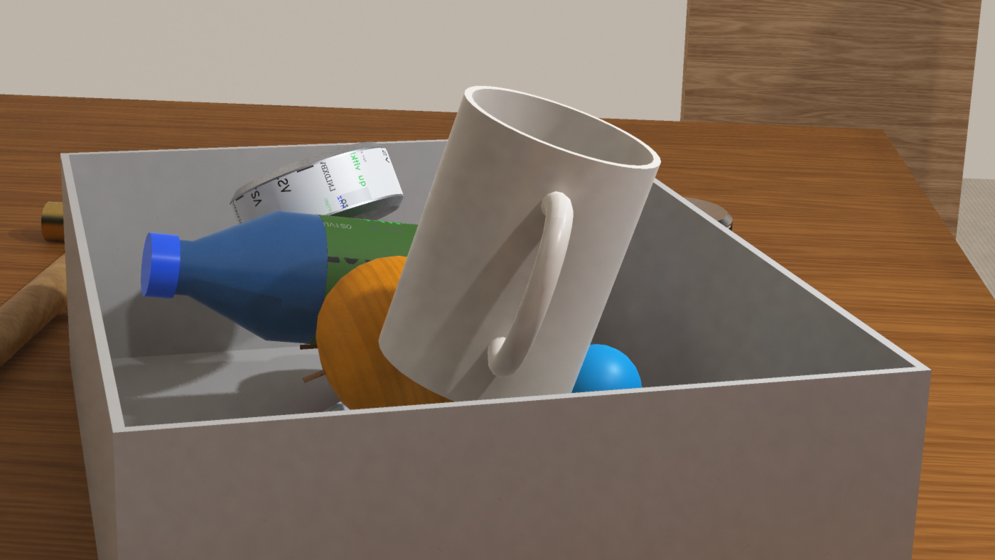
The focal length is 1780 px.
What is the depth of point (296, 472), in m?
0.61
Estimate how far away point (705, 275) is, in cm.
86.6
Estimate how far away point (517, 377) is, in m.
0.69
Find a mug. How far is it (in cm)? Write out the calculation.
Pixel: (499, 239)
Edge pixels: (419, 221), (611, 289)
Size in the image = sqrt((611 - 419)^2 + (289 - 221)^2) = 204 px
True size ≈ 8.0 cm
Distance = focal length * true size / size in the image = 1780 * 8.0 / 204 = 69.8 cm
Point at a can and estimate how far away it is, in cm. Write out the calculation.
Pixel: (325, 186)
Edge pixels: (235, 217), (394, 173)
Size in the image = sqrt((394 - 235)^2 + (217 - 173)^2) = 165 px
True size ≈ 8.3 cm
Distance = focal length * true size / size in the image = 1780 * 8.3 / 165 = 89.5 cm
